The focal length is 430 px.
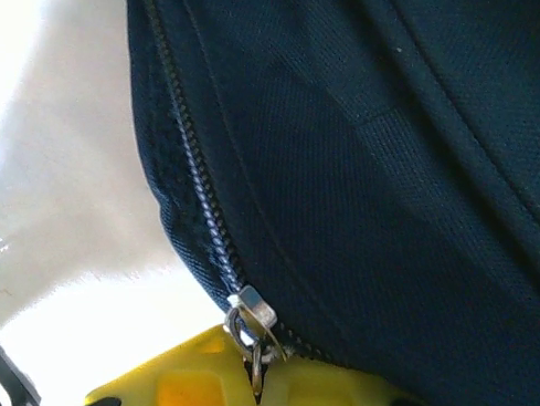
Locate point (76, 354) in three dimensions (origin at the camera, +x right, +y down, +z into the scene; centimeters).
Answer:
(-10.5, 8.2, 23.0)

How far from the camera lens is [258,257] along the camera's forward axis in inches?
3.54

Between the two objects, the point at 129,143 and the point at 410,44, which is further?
the point at 129,143

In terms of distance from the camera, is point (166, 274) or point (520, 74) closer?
point (520, 74)

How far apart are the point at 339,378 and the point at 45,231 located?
0.199 metres

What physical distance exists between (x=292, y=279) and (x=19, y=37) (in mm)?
200

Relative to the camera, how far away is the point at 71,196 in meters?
0.208

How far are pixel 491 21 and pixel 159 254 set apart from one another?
147mm

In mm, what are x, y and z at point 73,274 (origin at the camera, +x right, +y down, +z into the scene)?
(-101, 37, 219)

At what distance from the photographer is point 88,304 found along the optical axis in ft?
0.713

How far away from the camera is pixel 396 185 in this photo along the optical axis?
0.122m

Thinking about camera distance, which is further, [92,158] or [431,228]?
[92,158]

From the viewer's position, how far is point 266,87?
0.413 ft

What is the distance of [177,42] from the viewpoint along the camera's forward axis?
0.373 ft

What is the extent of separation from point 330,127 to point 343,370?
0.235ft

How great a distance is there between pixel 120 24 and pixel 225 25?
6.9 cm

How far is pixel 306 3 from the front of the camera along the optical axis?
128mm

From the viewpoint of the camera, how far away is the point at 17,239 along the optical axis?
9.32 inches

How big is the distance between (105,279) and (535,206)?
0.179m

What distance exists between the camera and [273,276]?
0.286ft

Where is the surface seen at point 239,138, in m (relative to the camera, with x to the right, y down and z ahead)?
(-0.008, -0.017, 0.115)
